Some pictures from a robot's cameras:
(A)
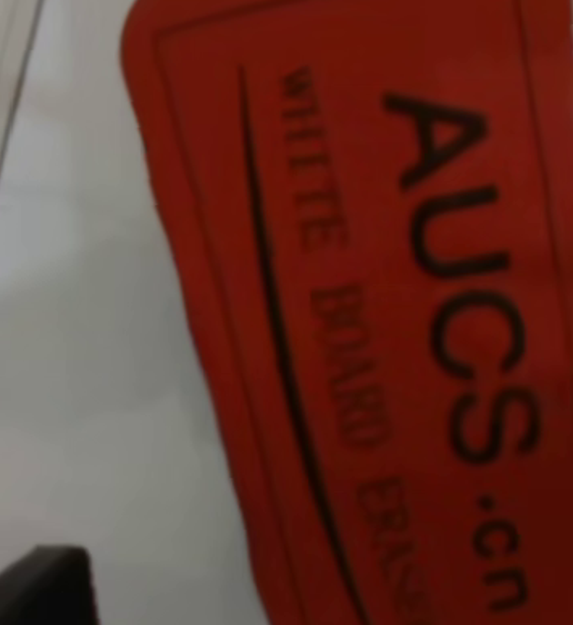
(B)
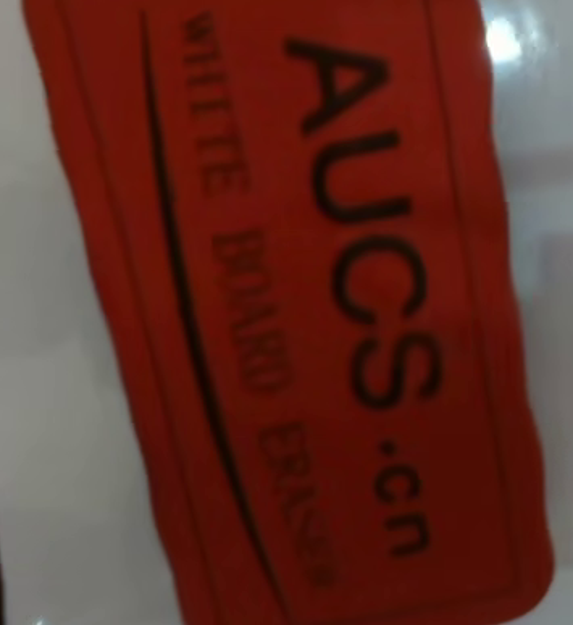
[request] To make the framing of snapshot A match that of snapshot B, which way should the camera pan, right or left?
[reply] right
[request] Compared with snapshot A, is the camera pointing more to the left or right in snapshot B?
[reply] right
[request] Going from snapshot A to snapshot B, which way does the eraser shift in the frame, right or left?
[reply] left
